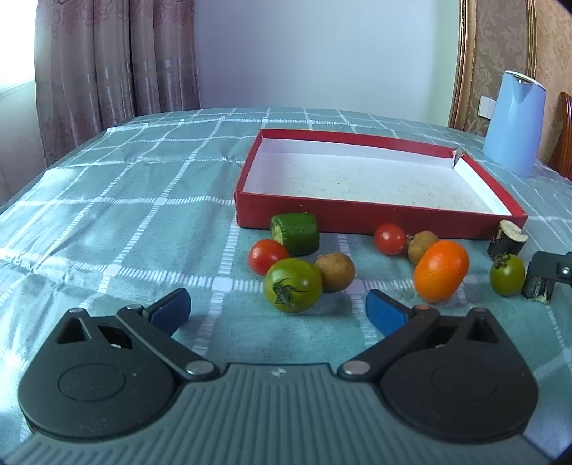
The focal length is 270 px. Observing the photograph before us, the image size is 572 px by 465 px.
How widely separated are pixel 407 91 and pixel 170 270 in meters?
1.177

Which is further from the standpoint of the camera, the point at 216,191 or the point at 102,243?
the point at 216,191

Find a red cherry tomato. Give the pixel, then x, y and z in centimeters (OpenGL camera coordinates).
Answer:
(268, 256), at (-0.7, -1.9, -17.4)

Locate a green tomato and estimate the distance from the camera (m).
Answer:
(293,284), 0.143 m

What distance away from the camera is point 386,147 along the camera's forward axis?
0.352 m

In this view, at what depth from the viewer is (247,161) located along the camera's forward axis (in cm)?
26.2

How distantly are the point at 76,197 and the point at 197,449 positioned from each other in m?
0.345

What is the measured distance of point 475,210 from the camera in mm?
261

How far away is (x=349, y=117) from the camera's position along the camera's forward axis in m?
0.591

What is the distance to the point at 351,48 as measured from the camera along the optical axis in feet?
3.025

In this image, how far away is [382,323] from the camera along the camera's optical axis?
114 millimetres

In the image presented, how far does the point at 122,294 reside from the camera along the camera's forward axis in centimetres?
15.7

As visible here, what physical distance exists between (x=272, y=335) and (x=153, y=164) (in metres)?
0.302

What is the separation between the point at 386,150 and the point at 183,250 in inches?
12.06

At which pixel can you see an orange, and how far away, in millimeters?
(441,269), 142 millimeters

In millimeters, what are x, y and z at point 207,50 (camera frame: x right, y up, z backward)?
(-352, 866, -1073)

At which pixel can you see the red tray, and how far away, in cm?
(357,216), 20.6 cm

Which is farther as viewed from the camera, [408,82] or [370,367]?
[408,82]

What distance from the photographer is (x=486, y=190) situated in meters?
0.279

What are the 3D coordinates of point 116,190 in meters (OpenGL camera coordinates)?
(-0.197, 0.045, -0.280)

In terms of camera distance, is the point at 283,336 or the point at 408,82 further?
the point at 408,82

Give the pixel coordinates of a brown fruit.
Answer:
[422, 245]
